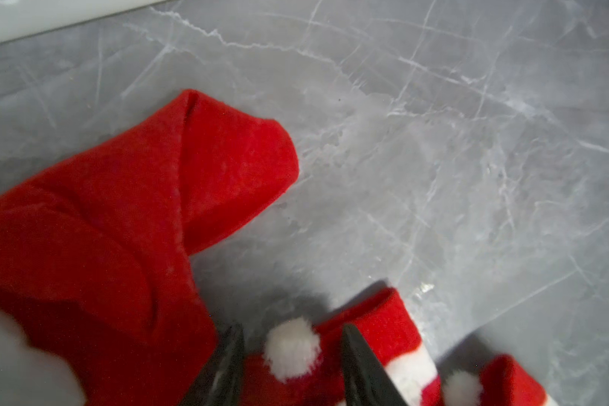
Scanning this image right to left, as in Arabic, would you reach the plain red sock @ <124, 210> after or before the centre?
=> after
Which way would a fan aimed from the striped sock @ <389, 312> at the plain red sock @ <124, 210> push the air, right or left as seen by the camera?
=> left
